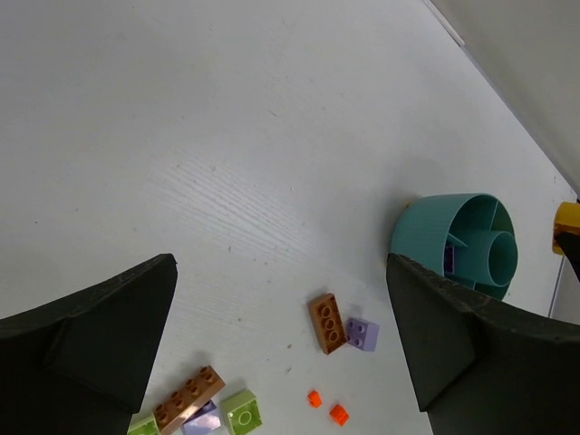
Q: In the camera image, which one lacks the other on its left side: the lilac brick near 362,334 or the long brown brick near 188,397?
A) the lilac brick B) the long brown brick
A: B
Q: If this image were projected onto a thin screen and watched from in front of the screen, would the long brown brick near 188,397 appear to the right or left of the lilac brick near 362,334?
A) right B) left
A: B
